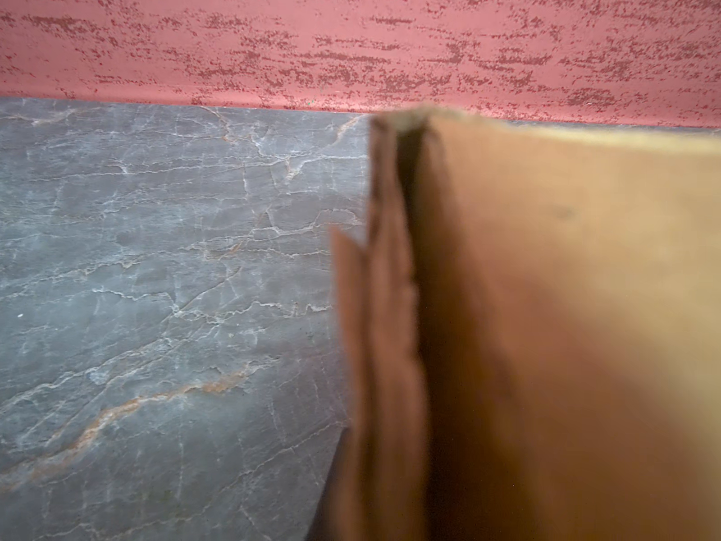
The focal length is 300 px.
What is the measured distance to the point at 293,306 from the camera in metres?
0.195

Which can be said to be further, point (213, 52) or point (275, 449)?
point (213, 52)

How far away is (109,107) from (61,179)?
0.304ft

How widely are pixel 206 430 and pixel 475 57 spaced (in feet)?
1.171

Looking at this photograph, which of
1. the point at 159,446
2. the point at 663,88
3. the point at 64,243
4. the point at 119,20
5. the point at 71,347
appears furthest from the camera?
the point at 663,88

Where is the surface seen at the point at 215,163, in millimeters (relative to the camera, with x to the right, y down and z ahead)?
(-125, -86, 262)

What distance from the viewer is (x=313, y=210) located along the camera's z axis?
238 millimetres

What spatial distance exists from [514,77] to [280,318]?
1.043 feet

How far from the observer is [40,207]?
0.230m

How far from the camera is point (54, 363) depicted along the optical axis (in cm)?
17.2

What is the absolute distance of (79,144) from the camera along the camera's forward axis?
26.8 cm

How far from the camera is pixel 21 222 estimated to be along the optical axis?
0.729ft

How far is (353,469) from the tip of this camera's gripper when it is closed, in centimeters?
6.3

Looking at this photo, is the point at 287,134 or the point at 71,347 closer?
the point at 71,347

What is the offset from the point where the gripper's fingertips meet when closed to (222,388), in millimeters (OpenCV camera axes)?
(-76, 11, 74)

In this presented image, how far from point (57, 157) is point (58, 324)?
161 millimetres

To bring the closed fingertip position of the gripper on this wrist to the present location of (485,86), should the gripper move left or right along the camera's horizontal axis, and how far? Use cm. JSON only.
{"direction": "right", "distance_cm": 13.0}

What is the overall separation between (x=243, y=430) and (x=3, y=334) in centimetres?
15.7

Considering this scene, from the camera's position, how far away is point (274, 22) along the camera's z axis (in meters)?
0.274

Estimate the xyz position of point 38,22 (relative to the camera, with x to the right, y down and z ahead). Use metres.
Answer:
(-0.294, -0.212, 0.278)

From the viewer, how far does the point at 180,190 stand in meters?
0.245

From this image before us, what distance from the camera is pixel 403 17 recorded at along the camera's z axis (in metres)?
0.269

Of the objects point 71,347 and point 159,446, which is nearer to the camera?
point 159,446

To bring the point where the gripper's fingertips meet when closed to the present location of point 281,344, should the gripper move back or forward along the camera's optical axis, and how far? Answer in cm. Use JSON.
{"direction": "forward", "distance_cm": 8.8}

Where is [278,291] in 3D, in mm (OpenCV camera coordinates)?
(-54, 13, 200)

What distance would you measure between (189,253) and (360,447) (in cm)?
16.4

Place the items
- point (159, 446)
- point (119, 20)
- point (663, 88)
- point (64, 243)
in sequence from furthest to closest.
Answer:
point (663, 88) > point (119, 20) > point (64, 243) > point (159, 446)
